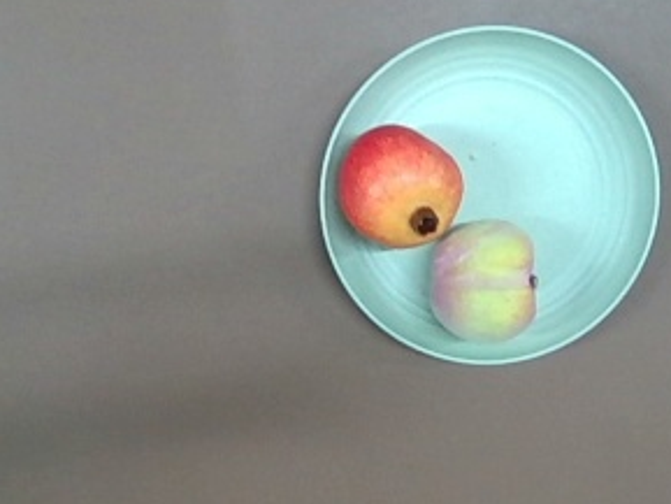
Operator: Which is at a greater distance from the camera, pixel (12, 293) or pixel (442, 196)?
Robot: pixel (12, 293)
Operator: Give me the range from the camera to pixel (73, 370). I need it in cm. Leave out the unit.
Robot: 65.5
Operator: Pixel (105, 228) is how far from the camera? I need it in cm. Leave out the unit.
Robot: 63.6
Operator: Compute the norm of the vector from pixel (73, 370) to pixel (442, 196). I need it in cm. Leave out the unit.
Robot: 30.3
